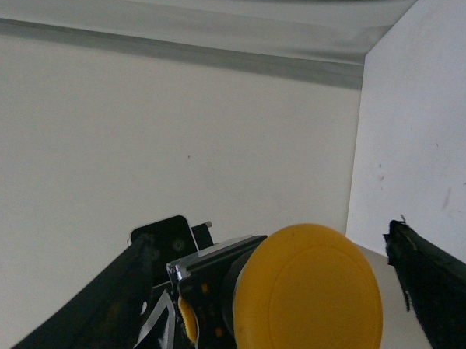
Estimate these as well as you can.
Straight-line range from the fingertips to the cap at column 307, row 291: 31 mm.
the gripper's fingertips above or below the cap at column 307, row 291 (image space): Above.
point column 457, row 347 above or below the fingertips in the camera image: Below.
